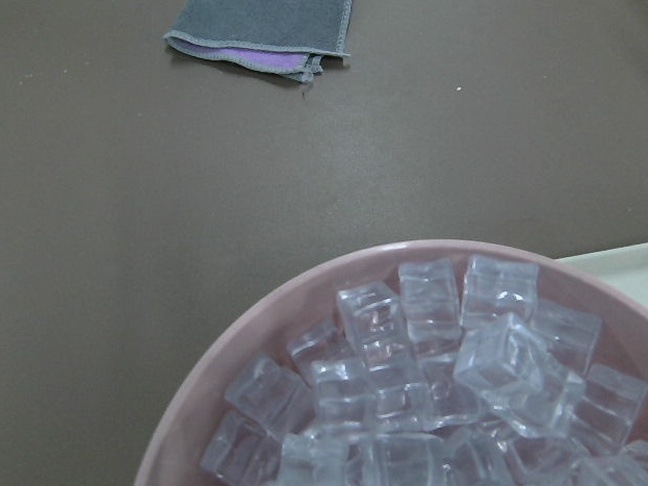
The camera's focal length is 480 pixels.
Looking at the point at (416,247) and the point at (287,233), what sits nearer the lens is the point at (416,247).
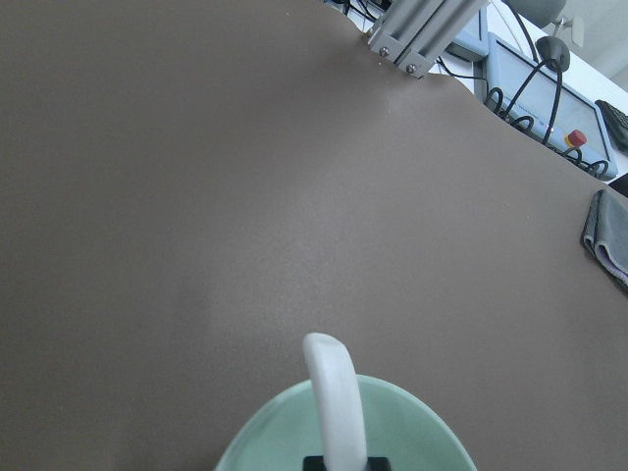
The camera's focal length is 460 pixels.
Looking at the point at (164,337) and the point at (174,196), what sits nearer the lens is the point at (164,337).
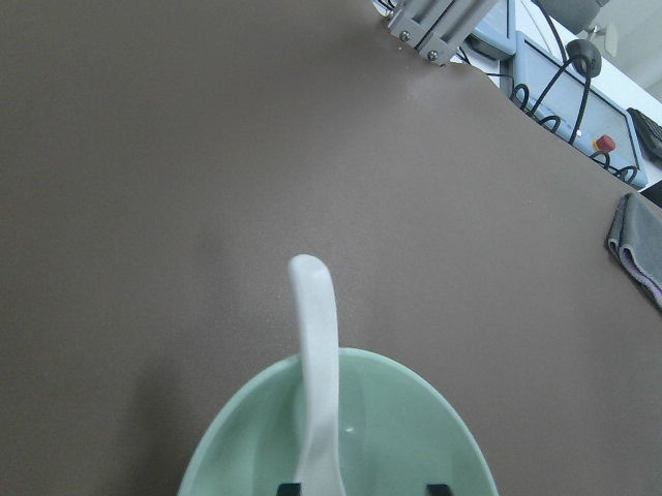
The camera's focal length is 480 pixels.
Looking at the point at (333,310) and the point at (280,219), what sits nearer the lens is the point at (333,310).
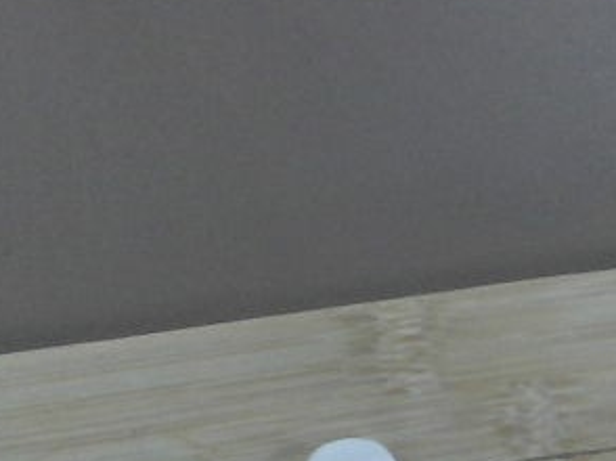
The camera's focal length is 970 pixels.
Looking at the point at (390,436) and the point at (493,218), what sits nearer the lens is the point at (390,436).
